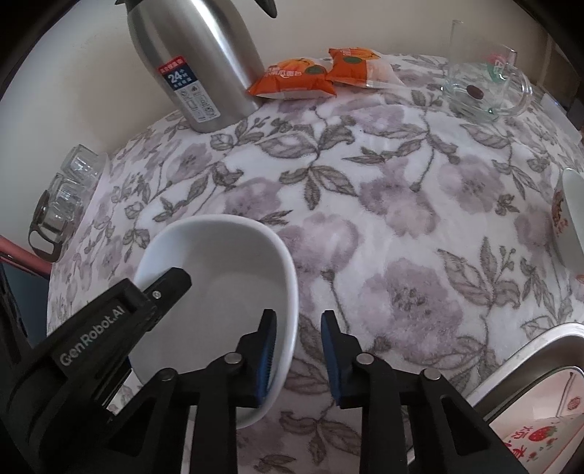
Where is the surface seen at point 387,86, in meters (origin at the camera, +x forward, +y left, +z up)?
(0.185, -0.104, 0.195)

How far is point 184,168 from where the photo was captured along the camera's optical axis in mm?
228

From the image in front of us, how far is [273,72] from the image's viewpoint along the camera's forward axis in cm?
19.0

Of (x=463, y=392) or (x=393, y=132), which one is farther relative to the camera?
(x=393, y=132)

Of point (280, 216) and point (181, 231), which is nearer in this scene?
point (181, 231)

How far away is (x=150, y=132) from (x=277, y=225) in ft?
1.160

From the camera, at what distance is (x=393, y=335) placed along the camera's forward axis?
0.421 feet

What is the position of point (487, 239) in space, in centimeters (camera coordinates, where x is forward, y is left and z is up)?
(12.8, -15.0, 1.4)

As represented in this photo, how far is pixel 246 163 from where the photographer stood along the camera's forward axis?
0.199m

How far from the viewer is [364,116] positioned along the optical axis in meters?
0.185

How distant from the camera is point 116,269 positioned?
0.209 metres

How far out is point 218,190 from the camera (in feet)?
0.652

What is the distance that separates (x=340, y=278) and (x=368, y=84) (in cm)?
21.6

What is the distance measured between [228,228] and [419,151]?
0.173 metres

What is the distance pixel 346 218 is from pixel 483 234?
11.4 centimetres

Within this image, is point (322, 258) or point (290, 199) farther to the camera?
point (290, 199)

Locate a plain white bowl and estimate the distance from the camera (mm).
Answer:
[218,276], 170 mm

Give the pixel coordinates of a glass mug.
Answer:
(485,87)

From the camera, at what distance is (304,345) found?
0.141 metres

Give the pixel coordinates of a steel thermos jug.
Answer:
(197,61)
